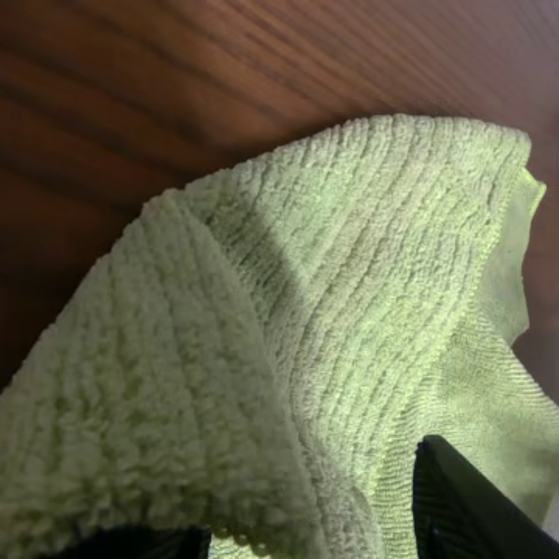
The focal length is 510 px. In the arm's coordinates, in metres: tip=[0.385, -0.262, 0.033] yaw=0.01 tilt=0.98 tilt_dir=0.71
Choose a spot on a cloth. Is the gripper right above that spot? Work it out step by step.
Cloth: pixel (283, 333)
Where the gripper would land: (172, 428)
Offset right in the picture ≈ 0.027 m
Offset up in the picture ≈ 0.024 m
Picture right, in the arm's axes = (cos(yaw), sin(yaw)) = (cos(0.01), sin(0.01)) = (1.000, 0.010)
Picture up, in the arm's axes = (-sin(yaw), cos(yaw)) = (-0.010, 1.000)
Move = offset right * picture right + offset up * picture up = 0.027 * (1.000, 0.010) + 0.024 * (-0.010, 1.000) = (0.027, 0.024) m
Target = tip + move = (0.385, -0.262) + (0.027, 0.024) = (0.412, -0.238) m
Distance to move = sqrt(0.027^2 + 0.024^2) = 0.036 m
Lined up (within 0.02 m)? 0.036 >= 0.02, so no
